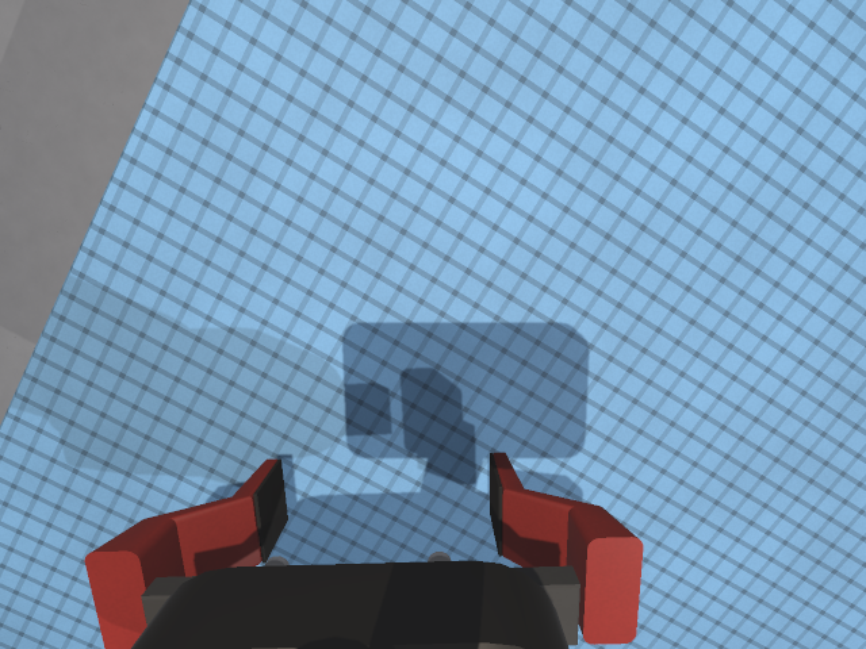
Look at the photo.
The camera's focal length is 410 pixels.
Test item: indicate whether the spot at (582, 254) is located left or right of the gripper. -> right
How far apart are the jaw tips and the spot at (596, 402)? In cm, please. -> 7.7
L/R offset to the spot at (499, 315) from the tips? In cm, please. Positive means left. -> -3.8
How much more must the gripper move forward for its fingers to be level with the spot at (499, 315)? In cm, please. -> 1.2
